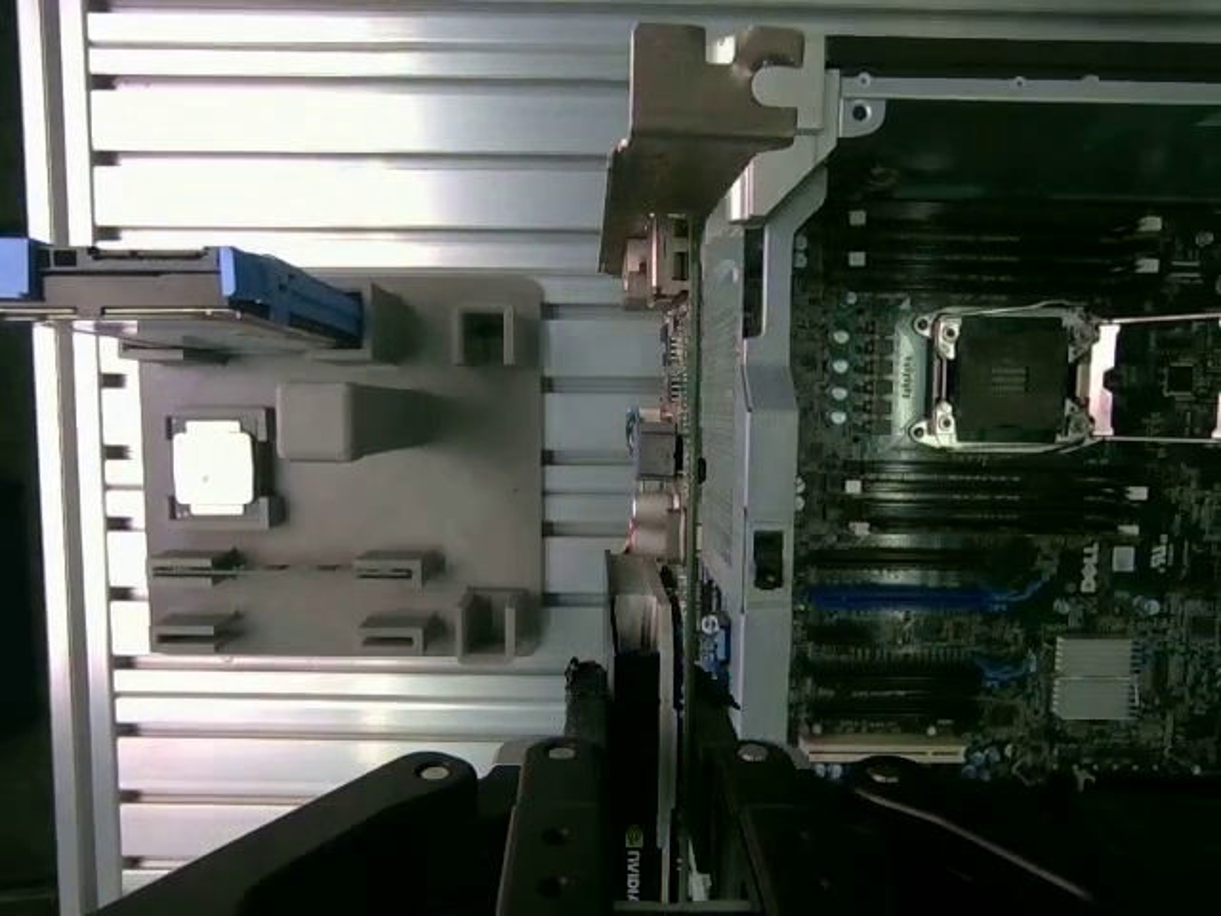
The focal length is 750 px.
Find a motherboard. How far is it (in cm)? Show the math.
Location: (1006, 363)
Opposite edges: (1005, 779), (1008, 203)
Span in the image = √((1008 - 1005)² + (779 - 203)²) = 576 px
Actual span ≈ 31.0 cm
Distance from the camera = focal length · actual span / span in the image = 750 · 31.0 / 576 = 40.4 cm
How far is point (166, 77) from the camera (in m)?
0.408
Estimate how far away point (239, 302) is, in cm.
26.5
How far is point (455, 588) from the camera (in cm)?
42.0
